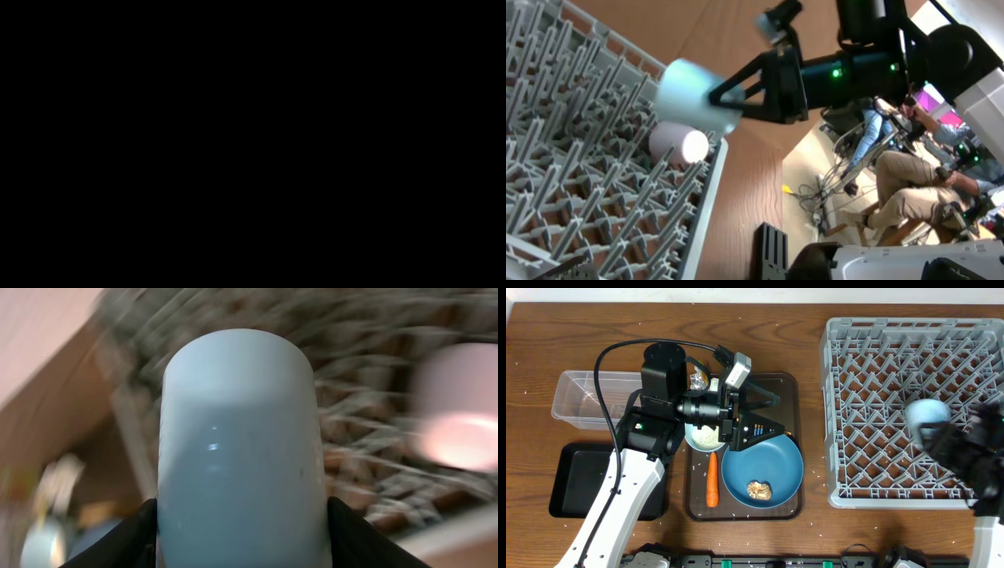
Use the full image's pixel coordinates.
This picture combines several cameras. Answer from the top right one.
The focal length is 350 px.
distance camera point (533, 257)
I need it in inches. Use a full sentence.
Relative to the camera, point (533, 257) sits at a depth of 12.9 in.
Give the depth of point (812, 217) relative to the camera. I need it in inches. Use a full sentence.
Relative to the camera, point (812, 217) sits at a depth of 114.9 in.
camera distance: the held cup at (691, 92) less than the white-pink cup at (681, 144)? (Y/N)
Y
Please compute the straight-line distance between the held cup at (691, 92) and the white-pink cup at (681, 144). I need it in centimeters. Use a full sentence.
Taking depth into account, the held cup at (691, 92) and the white-pink cup at (681, 144) are 18.3 cm apart.
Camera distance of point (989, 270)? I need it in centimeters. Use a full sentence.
Point (989, 270) sits 35.9 cm from the camera.
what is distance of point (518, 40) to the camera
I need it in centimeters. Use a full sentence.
Measured from the camera, point (518, 40) is 62.4 cm away.
